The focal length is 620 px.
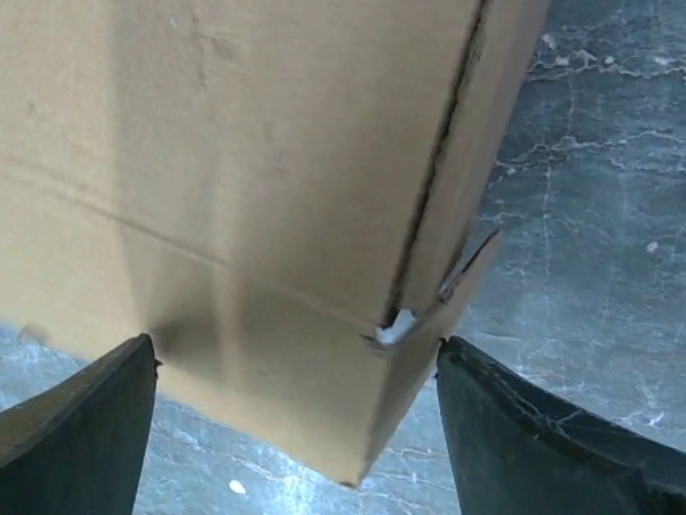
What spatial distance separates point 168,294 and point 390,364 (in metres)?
0.050

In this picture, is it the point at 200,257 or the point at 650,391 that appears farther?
the point at 650,391

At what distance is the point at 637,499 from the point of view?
0.063 metres

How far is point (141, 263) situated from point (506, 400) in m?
0.078

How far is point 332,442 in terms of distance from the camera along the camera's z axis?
0.448ft

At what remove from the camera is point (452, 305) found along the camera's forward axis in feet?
0.431

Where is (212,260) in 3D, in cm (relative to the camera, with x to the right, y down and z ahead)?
(-2.6, 0.1, 12.3)

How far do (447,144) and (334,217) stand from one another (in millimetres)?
23

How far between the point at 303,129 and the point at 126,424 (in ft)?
0.223

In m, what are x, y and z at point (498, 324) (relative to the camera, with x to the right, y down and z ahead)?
(0.044, 0.019, 0.178)

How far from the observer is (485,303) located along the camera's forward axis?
0.177m

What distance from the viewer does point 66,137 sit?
122 mm

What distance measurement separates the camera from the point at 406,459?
211 millimetres

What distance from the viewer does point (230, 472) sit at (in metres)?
0.248

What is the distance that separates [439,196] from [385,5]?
3.0 centimetres

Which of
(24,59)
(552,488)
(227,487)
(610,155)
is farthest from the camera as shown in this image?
(227,487)

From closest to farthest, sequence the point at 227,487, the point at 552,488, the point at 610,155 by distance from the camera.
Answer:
1. the point at 552,488
2. the point at 610,155
3. the point at 227,487

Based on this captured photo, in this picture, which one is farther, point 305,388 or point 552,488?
point 305,388

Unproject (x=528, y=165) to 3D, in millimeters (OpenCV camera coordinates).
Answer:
(46, -23, 159)

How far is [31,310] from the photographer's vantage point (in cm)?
15.6

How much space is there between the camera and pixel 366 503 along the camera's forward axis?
0.741ft

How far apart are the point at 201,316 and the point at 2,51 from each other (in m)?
0.065

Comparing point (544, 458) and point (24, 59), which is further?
point (24, 59)
